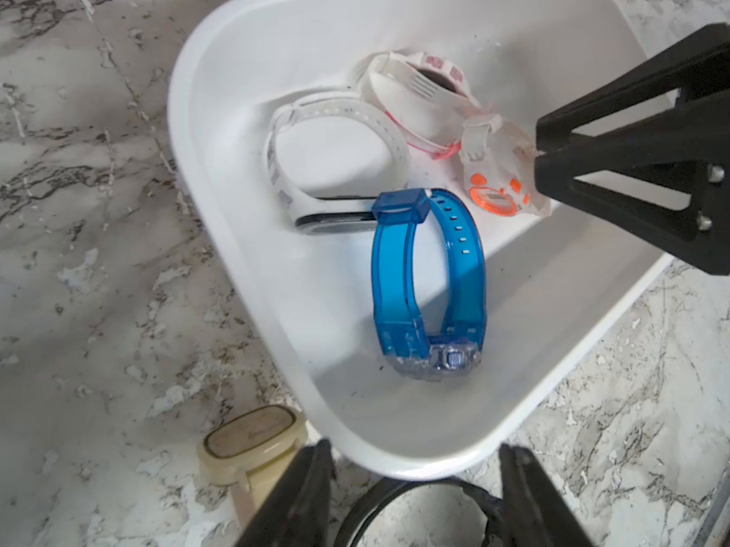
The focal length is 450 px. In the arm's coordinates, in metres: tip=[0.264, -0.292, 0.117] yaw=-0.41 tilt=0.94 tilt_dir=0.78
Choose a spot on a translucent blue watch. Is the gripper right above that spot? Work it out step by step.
Translucent blue watch: at (426, 356)
Spot straight below the gripper: (351, 451)
Offset right in the picture ~ 0.039 m
Offset up in the picture ~ 0.027 m
Picture right, in the arm's axes = (cos(yaw), sin(yaw)) = (cos(-0.41), sin(-0.41)) = (0.917, -0.399)
Picture up, in the arm's axes = (-sin(yaw), cos(yaw)) = (0.399, 0.917)
Move = offset right * picture right + offset up * picture up = 0.039 * (0.917, -0.399) + 0.027 * (0.399, 0.917) = (0.047, 0.009) m
Goal = tip + move = (0.264, -0.292) + (0.047, 0.009) = (0.311, -0.283) m
Length of the move = sqrt(0.047**2 + 0.009**2) = 0.048 m
Lined up (within 0.02 m)? 0.048 >= 0.02, so no
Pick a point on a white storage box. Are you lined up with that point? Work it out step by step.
White storage box: at (515, 12)
Spot straight below the gripper: (351, 451)
Offset right in the picture ~ 0.097 m
Offset up in the picture ~ 0.209 m
Picture right, in the arm's axes = (cos(yaw), sin(yaw)) = (cos(-0.41), sin(-0.41)) = (0.917, -0.399)
Picture up, in the arm's axes = (-sin(yaw), cos(yaw)) = (0.399, 0.917)
Move = offset right * picture right + offset up * picture up = 0.097 * (0.917, -0.399) + 0.209 * (0.399, 0.917) = (0.172, 0.153) m
Goal = tip + move = (0.264, -0.292) + (0.172, 0.153) = (0.436, -0.139) m
Length of the move = sqrt(0.172**2 + 0.153**2) = 0.230 m
Lined up (within 0.02 m)? 0.230 >= 0.02, so no
